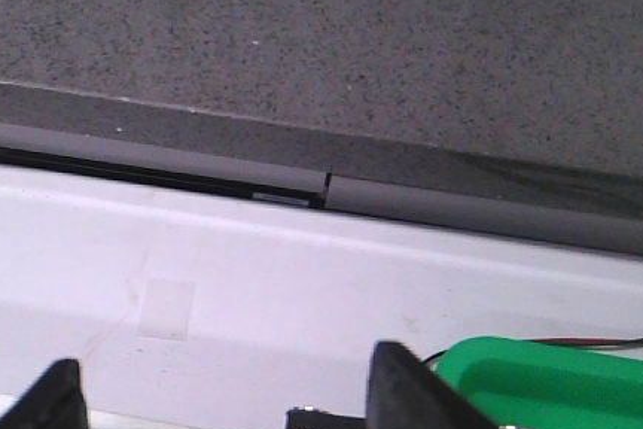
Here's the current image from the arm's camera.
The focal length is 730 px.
Test item: indicate whether the green tray at pixel [616, 420] is located left or right of the gripper.
=> right
up or down in the picture so the gripper points at the green tray at pixel [616, 420]
=> down
How far ahead of the fingertips is the green tray at pixel [616, 420], measured along the gripper's pointing direction in meters?
=> 0.251
